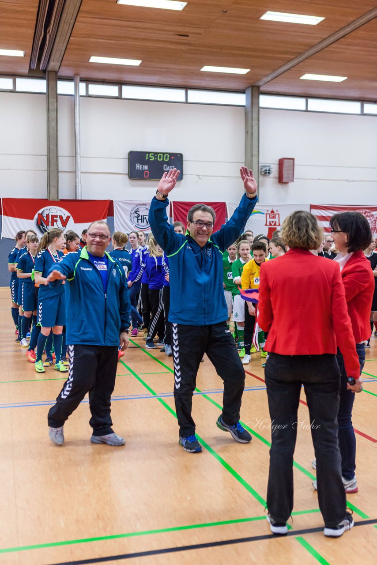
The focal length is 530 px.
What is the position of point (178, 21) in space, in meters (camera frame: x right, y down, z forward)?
(-0.20, -5.02, 10.23)

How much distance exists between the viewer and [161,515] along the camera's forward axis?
285cm

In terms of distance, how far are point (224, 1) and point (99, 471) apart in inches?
338

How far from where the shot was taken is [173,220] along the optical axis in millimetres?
14781

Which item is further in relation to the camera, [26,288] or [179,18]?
[179,18]

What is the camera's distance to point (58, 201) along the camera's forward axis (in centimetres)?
1377

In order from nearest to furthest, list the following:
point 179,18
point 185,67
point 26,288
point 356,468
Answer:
point 356,468
point 26,288
point 179,18
point 185,67

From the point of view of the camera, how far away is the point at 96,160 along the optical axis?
14398 millimetres

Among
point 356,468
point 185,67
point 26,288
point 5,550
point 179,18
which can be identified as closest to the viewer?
point 5,550

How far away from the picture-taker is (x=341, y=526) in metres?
2.62

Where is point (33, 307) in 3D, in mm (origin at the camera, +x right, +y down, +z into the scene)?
(-2102, 344, 7199)

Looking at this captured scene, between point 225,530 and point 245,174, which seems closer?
point 225,530

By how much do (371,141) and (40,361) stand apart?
1365cm

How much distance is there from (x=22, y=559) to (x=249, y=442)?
1.95m

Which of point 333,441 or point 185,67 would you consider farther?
point 185,67

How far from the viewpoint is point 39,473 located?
11.2ft

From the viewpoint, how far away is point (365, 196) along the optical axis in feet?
53.7

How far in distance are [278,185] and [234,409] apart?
41.3ft

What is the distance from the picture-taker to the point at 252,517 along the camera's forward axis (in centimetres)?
281

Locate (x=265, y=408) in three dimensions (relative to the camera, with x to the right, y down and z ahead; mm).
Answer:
(692, 1136, 4773)

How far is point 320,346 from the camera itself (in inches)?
98.6

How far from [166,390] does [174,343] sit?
1.76m

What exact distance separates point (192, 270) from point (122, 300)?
2.00ft
